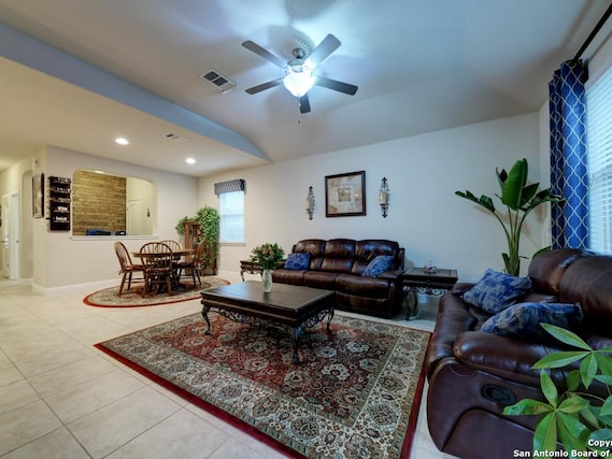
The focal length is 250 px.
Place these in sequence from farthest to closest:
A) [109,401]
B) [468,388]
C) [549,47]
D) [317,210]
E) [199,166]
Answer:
[199,166]
[317,210]
[549,47]
[109,401]
[468,388]

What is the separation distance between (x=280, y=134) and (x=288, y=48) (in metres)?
2.12

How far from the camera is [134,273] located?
641 cm

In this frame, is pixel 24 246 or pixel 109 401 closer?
pixel 109 401

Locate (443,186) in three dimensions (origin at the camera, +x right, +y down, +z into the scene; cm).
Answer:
(217, -68, 389)

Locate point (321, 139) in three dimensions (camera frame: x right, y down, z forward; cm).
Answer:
(30, -168, 469)

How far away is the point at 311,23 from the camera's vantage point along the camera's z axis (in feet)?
7.77

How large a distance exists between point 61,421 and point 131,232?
7827mm

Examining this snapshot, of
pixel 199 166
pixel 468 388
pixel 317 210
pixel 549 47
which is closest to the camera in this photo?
pixel 468 388

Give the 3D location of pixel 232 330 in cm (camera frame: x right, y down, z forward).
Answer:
(-85, 119, 302)

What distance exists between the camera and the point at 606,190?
6.93 feet

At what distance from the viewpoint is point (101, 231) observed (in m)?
6.03

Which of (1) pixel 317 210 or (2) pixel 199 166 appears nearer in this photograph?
(1) pixel 317 210

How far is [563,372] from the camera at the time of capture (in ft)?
3.38

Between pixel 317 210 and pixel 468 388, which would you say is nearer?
pixel 468 388

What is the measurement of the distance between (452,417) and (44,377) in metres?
3.01

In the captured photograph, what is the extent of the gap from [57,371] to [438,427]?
9.71 ft

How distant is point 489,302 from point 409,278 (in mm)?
1237

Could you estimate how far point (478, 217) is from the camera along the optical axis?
3642 millimetres

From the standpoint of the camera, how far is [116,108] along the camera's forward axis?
11.2ft

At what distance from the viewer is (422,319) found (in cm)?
334

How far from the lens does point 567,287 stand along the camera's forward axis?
5.21 feet

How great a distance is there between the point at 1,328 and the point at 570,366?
533cm
